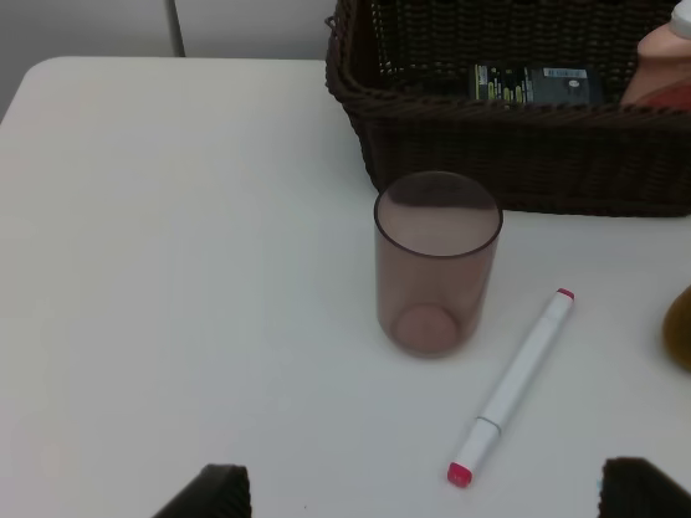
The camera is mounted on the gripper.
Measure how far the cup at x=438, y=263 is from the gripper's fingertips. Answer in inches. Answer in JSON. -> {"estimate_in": 10.4}
